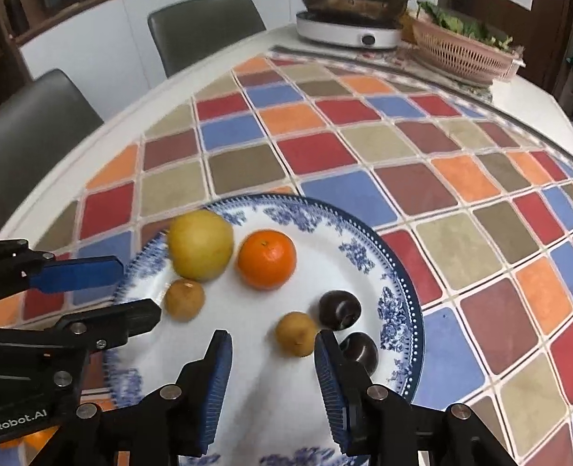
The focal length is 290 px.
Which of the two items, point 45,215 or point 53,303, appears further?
point 45,215

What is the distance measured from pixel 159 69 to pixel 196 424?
1183 millimetres

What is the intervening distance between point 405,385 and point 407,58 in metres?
0.629

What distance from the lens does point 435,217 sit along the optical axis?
9.36 inches

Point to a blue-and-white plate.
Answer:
(390, 266)

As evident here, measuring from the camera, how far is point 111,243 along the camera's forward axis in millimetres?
234

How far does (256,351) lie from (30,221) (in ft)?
1.102

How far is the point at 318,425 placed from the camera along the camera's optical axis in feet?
0.460

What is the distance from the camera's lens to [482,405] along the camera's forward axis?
14.0 cm

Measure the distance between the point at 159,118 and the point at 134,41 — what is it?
73.3 cm

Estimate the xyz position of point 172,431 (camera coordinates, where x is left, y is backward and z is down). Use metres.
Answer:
(0.030, -0.059, 0.051)

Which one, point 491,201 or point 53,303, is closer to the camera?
point 53,303

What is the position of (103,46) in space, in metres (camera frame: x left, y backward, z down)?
(0.579, -0.657, -0.633)

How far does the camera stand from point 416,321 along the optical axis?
16.7 centimetres

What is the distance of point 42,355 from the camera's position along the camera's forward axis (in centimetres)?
6.8

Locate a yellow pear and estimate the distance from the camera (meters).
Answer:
[199, 251], 0.177 meters

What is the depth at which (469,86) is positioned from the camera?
44.7 cm

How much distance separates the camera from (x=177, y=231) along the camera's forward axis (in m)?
0.180

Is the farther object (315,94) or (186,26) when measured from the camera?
(186,26)
